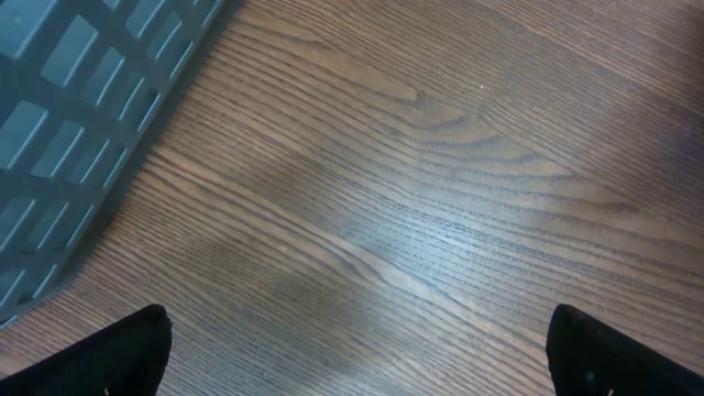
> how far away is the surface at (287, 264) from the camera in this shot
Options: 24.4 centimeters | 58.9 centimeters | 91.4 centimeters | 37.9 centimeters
24.4 centimeters
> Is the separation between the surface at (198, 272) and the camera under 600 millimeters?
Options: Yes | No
Yes
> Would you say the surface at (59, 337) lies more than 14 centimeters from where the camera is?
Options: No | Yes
Yes
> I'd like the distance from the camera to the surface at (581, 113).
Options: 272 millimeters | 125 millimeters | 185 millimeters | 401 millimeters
272 millimeters
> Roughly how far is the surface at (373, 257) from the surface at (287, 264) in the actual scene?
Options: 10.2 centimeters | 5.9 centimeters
5.9 centimeters
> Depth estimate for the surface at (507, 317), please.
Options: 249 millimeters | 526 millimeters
249 millimeters
